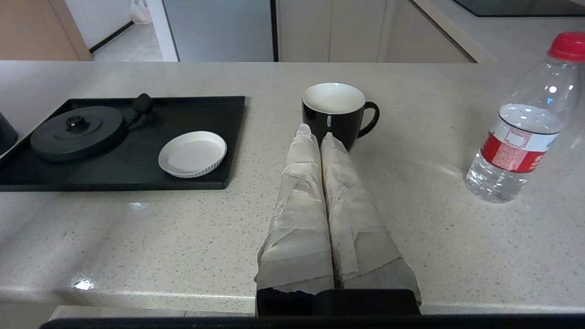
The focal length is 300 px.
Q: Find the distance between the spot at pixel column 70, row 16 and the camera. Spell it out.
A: Two hundred seventeen centimetres
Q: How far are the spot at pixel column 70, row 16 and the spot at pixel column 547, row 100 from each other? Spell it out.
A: Two hundred eighty-nine centimetres
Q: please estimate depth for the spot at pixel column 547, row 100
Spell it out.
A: Thirty-one centimetres
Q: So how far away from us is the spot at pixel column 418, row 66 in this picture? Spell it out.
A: Seventy-one centimetres
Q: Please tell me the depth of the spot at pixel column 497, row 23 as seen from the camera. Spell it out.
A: Ninety-one centimetres
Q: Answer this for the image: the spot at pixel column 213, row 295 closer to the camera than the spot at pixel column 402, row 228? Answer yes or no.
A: Yes
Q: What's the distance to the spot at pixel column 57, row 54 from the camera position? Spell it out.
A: Two hundred nine centimetres
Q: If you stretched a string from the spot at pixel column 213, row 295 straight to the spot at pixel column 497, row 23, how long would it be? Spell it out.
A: One hundred eleven centimetres
